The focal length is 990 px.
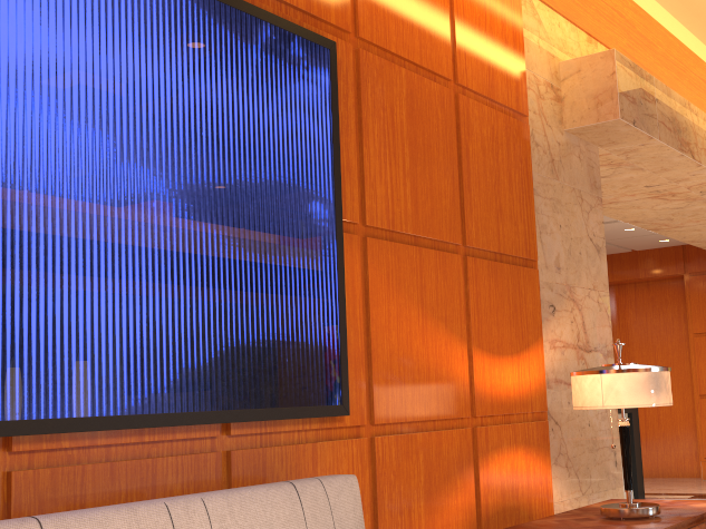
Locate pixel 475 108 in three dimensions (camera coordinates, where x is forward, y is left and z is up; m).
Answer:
(4.87, -0.61, 0.77)

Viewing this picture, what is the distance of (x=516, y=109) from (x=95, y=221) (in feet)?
9.70

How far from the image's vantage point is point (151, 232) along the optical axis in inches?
119

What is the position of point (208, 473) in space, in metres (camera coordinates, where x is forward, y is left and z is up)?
(3.17, 0.46, -0.66)

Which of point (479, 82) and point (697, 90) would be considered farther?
point (697, 90)

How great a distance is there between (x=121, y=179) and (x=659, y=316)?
11.5 metres

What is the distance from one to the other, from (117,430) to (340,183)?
1353mm

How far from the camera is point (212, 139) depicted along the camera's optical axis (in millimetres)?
3283

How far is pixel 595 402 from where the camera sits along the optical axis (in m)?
4.31

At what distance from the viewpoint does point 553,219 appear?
5.57 m

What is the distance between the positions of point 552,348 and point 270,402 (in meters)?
2.43

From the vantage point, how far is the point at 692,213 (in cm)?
867

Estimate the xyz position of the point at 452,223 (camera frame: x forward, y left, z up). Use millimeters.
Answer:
(4559, -461, 191)

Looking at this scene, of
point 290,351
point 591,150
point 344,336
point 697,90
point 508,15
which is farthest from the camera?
point 697,90

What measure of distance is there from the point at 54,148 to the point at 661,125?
14.6ft

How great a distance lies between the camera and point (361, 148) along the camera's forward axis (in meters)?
4.06

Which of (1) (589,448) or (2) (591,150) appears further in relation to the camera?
(2) (591,150)

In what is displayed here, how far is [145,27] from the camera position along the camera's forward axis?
3104 millimetres

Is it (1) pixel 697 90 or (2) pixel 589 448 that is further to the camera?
(1) pixel 697 90

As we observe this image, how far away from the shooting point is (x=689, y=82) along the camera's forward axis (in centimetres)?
796

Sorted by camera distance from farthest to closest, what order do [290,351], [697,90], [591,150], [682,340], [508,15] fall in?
[682,340]
[697,90]
[591,150]
[508,15]
[290,351]

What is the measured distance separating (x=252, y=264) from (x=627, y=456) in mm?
2079

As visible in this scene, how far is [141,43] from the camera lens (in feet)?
10.1
